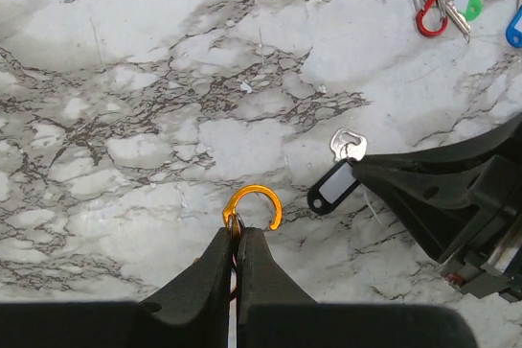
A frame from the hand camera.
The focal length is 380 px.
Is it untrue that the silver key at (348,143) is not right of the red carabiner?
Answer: no
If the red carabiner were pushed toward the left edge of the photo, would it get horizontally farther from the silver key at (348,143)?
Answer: no
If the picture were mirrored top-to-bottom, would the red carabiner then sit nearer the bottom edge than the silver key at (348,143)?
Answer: yes
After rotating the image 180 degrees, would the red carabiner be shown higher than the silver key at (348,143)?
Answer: no
